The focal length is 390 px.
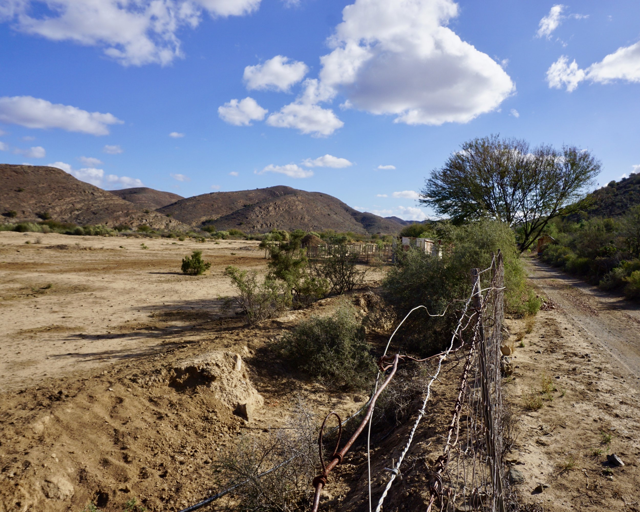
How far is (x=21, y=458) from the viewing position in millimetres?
4023

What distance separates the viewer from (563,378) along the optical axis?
673cm

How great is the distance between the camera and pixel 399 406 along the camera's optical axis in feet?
18.0

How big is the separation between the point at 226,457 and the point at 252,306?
5.62 metres

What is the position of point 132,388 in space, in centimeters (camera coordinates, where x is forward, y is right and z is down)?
(563, -273, 194)

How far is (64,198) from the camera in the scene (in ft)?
213

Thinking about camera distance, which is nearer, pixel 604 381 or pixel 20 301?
pixel 604 381

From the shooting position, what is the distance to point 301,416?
4629mm

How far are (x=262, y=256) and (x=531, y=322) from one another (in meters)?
23.9

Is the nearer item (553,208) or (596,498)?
(596,498)

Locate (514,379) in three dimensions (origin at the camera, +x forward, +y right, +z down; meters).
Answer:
(6.62, 3.34, 2.12)

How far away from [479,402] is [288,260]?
27.1 ft

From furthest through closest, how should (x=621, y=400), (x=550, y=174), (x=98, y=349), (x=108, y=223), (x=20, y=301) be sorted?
(x=108, y=223)
(x=550, y=174)
(x=20, y=301)
(x=98, y=349)
(x=621, y=400)

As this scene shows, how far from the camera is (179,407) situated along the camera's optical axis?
5.62 meters

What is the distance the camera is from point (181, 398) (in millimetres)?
5770

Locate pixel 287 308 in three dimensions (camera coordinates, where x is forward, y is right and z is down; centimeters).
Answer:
(1034, -87, 141)

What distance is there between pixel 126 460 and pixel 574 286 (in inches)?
832

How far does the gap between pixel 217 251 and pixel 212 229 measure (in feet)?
91.9

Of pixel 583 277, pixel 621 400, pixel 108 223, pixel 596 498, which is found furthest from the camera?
pixel 108 223

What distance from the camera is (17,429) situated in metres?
4.46

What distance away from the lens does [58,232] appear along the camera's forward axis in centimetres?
4000

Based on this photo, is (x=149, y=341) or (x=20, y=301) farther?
(x=20, y=301)

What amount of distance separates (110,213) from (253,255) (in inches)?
1650
